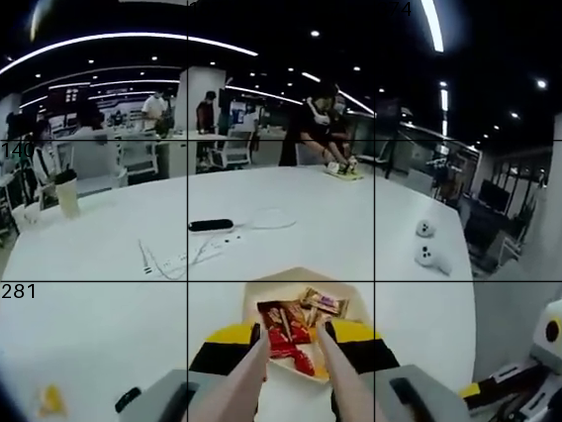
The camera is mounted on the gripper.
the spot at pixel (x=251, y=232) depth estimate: 53.2 centimeters
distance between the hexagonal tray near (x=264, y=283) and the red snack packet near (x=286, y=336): 10.3 centimeters
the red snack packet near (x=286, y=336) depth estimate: 24.7 centimeters
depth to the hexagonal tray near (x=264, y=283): 33.2 centimeters
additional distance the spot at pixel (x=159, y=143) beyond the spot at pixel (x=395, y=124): 56.5 centimeters
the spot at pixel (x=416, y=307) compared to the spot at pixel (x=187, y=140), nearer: The spot at pixel (x=416, y=307)
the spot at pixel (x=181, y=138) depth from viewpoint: 254.9 centimeters
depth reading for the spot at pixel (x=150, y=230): 46.1 centimeters
